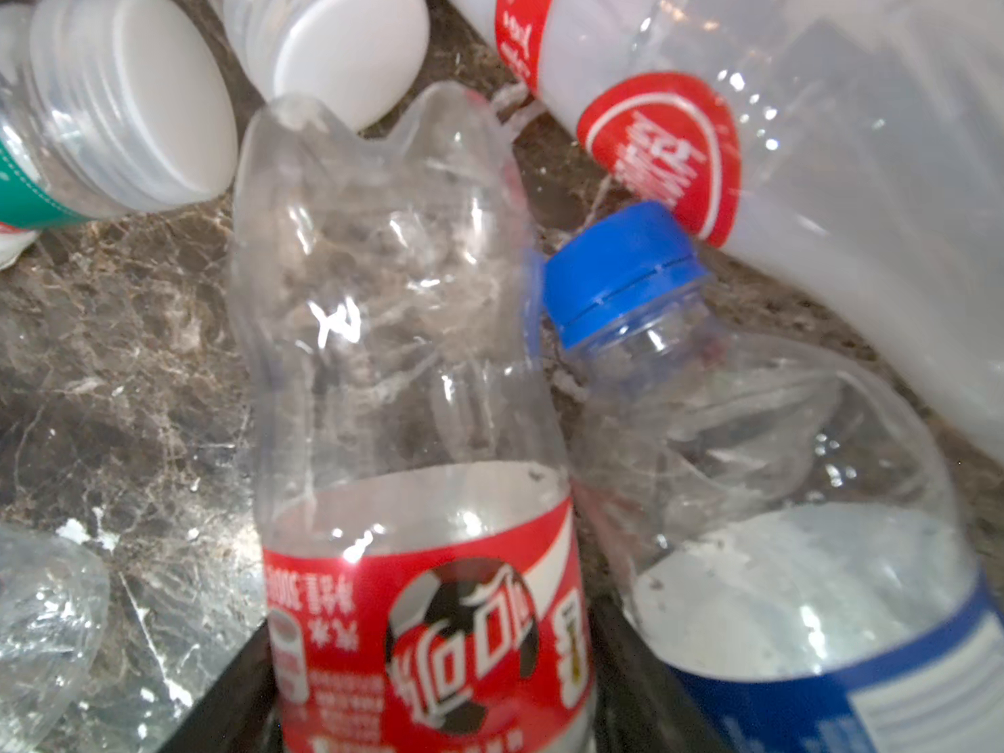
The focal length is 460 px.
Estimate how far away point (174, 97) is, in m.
0.094
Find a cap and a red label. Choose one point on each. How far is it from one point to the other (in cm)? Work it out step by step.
Cap: at (628, 262), depth ≈ 8.4 cm
Red label: at (434, 649), depth ≈ 6.3 cm
Difference in the image plane ≈ 6.5 cm
Depth difference = 8.4 - 6.3 = 2.1 cm
Distance = sqrt(difference in the image plane^2 + depth difference^2) = sqrt(6.5^2 + 2.1^2) = 6.8 cm
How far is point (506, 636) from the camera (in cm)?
6.5
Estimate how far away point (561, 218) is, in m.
0.120
